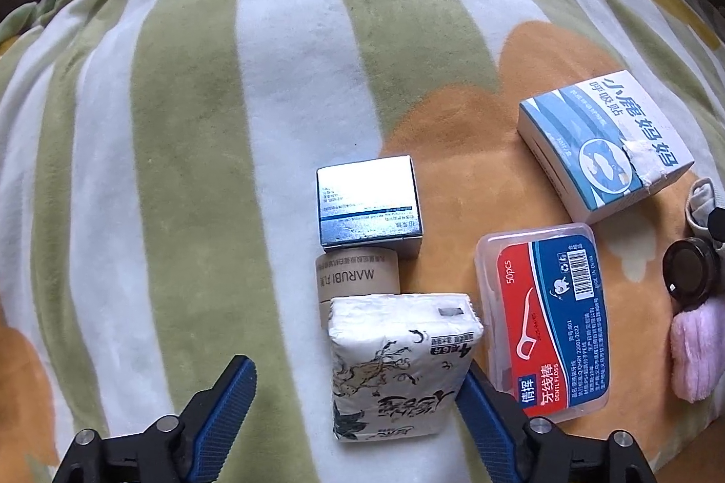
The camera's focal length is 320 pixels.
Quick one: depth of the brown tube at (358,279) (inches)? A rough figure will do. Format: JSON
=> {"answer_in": 5}
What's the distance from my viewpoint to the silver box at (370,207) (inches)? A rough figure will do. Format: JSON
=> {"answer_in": 5}
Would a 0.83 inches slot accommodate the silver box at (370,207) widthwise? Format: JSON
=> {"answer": false}
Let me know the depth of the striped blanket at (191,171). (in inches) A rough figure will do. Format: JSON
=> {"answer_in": 6}
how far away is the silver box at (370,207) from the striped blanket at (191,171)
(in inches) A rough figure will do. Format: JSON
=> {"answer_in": 4}
